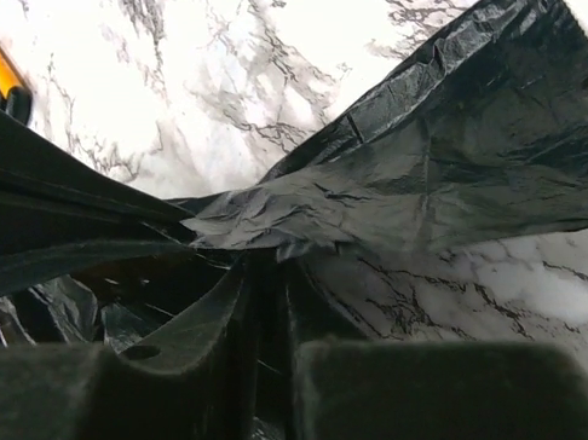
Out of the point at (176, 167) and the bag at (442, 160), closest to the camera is the bag at (442, 160).
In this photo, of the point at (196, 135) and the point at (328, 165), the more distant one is the point at (196, 135).
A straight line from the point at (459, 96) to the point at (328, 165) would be 5.2 centimetres long.
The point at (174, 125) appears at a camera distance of 25.3 centimetres.
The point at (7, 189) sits 10.5 centimetres from the camera.
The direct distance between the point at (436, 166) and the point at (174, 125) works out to 15.2 centimetres.
